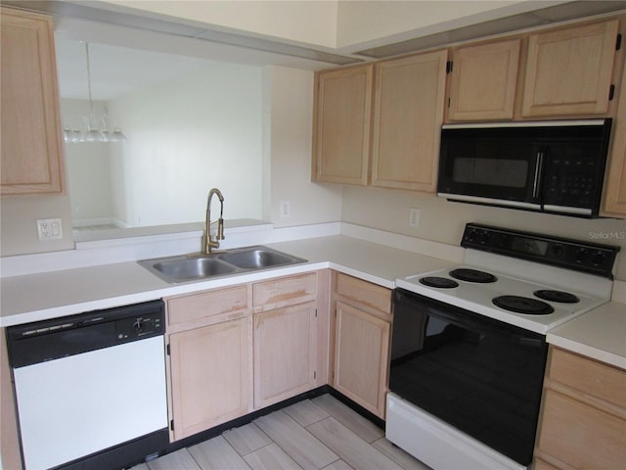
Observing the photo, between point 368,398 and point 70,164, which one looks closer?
point 368,398

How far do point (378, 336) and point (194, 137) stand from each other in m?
3.86

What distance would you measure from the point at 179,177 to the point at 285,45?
387 cm

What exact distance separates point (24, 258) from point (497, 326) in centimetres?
222

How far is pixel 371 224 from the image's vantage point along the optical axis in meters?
3.13

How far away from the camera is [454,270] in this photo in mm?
2363

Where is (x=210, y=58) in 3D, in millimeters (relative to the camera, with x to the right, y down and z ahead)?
(-632, -1091, 2631)

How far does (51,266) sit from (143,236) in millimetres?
477

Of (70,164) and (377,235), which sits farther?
(70,164)

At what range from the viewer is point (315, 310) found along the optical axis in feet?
8.46

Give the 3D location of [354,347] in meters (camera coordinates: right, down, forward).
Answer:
(0.24, 0.66, 2.50)

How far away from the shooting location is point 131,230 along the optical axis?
2.58 meters

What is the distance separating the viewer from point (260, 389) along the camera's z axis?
242cm

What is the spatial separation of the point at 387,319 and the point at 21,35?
2.11 metres

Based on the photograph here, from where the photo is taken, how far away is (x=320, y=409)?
103 inches

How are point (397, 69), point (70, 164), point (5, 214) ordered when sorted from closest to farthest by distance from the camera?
point (5, 214)
point (397, 69)
point (70, 164)

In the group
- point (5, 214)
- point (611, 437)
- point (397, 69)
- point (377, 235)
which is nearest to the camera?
point (611, 437)

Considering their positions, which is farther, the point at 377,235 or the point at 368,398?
the point at 377,235

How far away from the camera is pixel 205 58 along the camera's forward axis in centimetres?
265

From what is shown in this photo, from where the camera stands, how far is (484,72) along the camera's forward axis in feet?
6.63

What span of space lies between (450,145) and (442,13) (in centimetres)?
62

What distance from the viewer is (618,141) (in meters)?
1.62

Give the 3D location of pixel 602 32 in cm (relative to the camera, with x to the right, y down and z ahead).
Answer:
(111, -77, 163)
